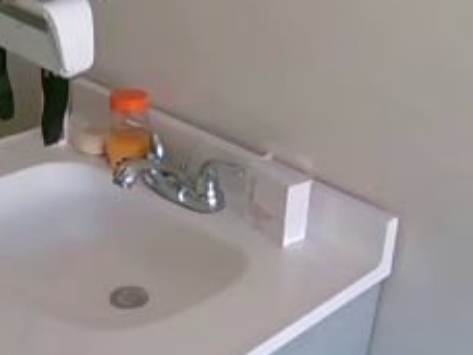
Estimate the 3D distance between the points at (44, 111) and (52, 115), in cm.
1.0
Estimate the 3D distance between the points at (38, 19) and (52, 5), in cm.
4.2
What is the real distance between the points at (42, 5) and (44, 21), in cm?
2.7
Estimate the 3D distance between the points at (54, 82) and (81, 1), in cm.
9.4
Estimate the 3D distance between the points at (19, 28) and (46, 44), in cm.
4.5
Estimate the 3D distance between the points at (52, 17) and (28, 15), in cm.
5.5
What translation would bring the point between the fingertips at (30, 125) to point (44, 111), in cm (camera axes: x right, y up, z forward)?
2.8, 0.4, -5.4
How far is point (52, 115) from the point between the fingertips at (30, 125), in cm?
6.2
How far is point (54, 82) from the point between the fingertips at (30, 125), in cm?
9.4
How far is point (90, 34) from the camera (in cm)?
81.7
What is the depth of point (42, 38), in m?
0.821
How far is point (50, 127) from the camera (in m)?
0.897
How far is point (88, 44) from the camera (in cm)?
82.0
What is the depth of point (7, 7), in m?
0.846
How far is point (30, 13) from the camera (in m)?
0.823
